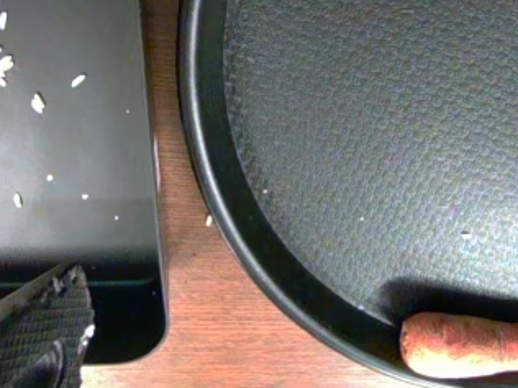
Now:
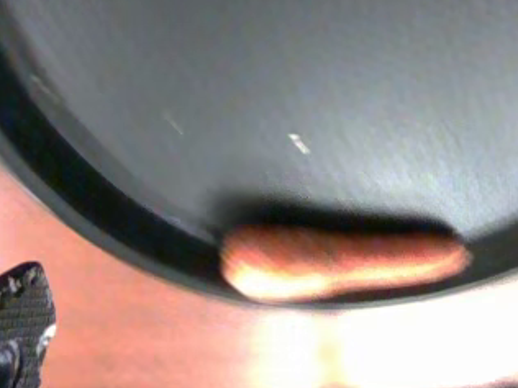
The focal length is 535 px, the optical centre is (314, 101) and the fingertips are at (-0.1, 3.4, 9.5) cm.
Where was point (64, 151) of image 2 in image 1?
[287, 259]
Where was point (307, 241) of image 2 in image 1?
[476, 326]
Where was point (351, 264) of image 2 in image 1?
[516, 350]
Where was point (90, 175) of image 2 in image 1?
[303, 275]
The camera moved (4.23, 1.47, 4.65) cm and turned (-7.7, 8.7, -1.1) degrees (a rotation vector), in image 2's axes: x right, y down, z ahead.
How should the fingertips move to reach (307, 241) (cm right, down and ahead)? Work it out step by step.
Same point in image 1: (476, 326)
Lens distortion: small
With the camera's turn undone = (476, 326) rotated by (7.7, -8.7, 1.1) degrees = (382, 242)
Parallax in x = 382 - 307 = 75 px
Pixels from centre = 382 - 314 = 68 px
Depth = (focal length * move right - pixels from centre * move ahead) / parallax = (535 * 4.23 - 68 * 4.65) / 75 = (2263.05 - 316.2) / 75 = 1946.85 / 75 = 26.0 cm
Right of the camera = (x - centre x) * depth / focal length = (307 - 314) * 26.0 / 535 = -0.3 cm
Down from the camera = (y - centre y) * depth / focal length = (241 - 101) * 26.0 / 535 = 6.8 cm
From the fingertips = (right, down, depth) - fingertips = (-0.3, 6.8, 26.0) - (-0.1, 3.4, 9.5) = (-0.2, 3.4, 16.5) cm
Between the fingers? no
